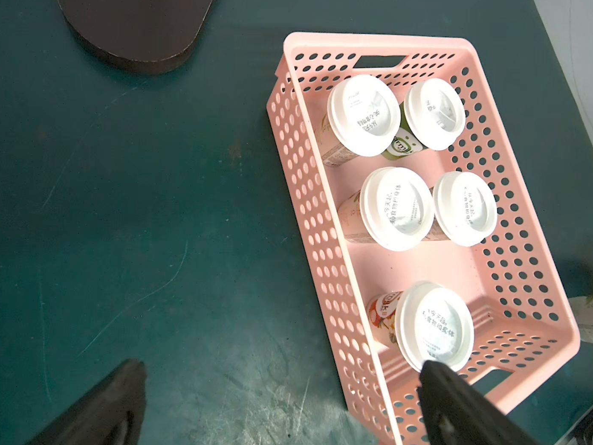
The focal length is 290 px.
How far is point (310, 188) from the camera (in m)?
0.26
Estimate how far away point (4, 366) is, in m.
0.20
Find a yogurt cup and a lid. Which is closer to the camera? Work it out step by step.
Yogurt cup: pixel (386, 214), depth ≈ 26.5 cm
Lid: pixel (434, 109), depth ≈ 29.5 cm
Comparison: 26.5 < 29.5
Closer: yogurt cup
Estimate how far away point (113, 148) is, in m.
0.25
